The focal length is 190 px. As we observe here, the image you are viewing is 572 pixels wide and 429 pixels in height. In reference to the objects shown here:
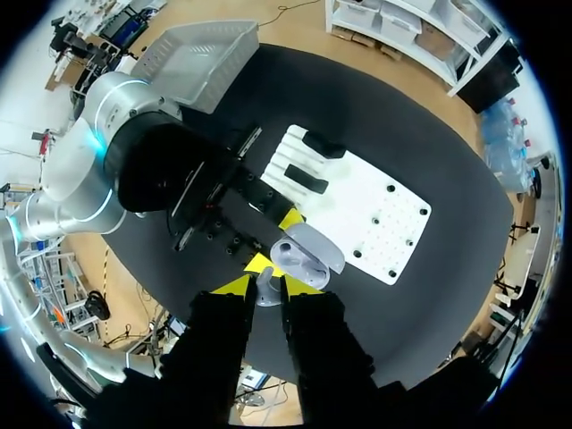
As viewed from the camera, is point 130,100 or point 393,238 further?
point 393,238

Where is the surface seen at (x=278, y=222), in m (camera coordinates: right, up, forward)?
(0.003, -0.011, 0.139)

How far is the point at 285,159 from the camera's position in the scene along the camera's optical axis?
0.301 metres

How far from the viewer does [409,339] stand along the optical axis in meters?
0.256

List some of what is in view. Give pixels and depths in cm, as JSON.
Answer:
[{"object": "case", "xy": [299, 257], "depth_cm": 13.3}]

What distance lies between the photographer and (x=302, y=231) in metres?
0.125

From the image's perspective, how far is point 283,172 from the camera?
30.2cm

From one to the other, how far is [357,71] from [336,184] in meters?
0.255

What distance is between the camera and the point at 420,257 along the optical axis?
10.31 inches

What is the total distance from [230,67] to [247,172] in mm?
300

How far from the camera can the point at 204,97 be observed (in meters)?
0.285

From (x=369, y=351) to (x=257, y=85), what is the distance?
599 millimetres

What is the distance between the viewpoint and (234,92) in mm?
329

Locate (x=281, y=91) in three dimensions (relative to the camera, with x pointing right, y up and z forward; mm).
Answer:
(13, 223, 312)

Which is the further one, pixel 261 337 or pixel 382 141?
pixel 261 337

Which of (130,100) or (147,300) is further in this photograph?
(147,300)

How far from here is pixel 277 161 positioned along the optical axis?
0.304 m

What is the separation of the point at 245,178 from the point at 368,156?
0.779 feet
